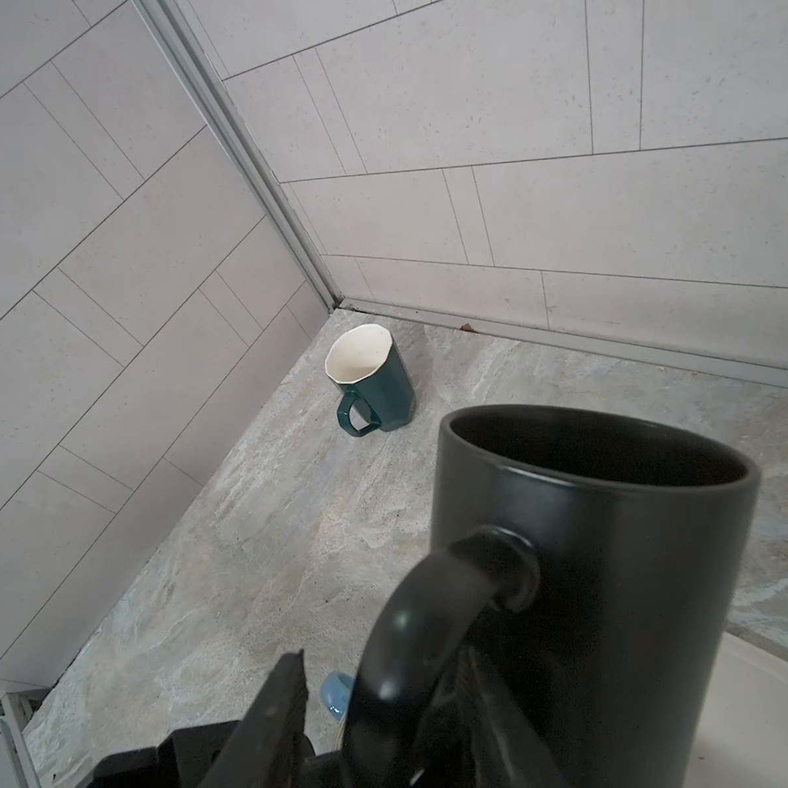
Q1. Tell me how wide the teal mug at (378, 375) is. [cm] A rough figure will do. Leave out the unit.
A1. 8

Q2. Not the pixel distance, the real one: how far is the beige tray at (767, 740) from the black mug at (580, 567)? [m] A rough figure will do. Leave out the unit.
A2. 0.34

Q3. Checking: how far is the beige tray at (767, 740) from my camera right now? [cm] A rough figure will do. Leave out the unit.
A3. 29

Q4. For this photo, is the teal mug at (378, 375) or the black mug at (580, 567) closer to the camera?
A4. black mug

